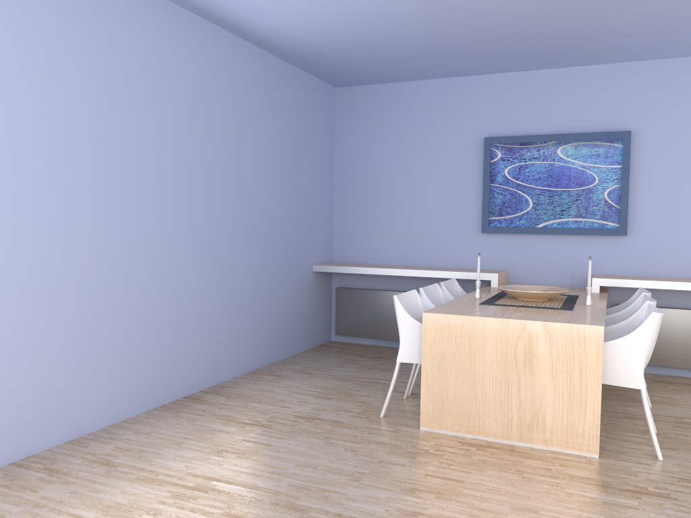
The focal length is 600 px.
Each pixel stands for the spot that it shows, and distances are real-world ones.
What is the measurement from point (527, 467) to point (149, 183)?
2.80m

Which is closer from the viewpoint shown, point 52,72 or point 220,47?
point 52,72

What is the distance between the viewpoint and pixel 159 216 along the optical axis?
395 centimetres

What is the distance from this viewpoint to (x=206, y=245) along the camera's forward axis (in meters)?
4.42

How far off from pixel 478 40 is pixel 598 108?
1.41m

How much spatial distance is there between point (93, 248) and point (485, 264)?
3.63m

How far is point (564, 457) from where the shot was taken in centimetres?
323

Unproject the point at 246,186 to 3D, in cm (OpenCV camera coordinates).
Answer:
(-80, -59, 486)

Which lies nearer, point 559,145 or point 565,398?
point 565,398

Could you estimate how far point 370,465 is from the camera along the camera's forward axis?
10.1 ft

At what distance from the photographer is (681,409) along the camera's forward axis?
13.6 feet

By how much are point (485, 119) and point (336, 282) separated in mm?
2244

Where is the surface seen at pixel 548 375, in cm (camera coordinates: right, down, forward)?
(112, 65, 332)

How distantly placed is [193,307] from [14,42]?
6.66 ft

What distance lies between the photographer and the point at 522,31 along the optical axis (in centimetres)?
443

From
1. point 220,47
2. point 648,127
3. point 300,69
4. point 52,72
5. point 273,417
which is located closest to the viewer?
point 52,72

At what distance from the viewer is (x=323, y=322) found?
20.6ft

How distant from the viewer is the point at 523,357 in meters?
3.37

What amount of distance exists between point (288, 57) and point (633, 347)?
3.63 meters

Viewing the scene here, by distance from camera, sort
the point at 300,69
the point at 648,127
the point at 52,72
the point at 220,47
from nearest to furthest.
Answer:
the point at 52,72 < the point at 220,47 < the point at 648,127 < the point at 300,69

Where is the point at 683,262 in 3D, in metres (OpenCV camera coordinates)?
(2.86, 0.03, 5.08)

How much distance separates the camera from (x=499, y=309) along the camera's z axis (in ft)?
12.4

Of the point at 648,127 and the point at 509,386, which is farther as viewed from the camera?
the point at 648,127
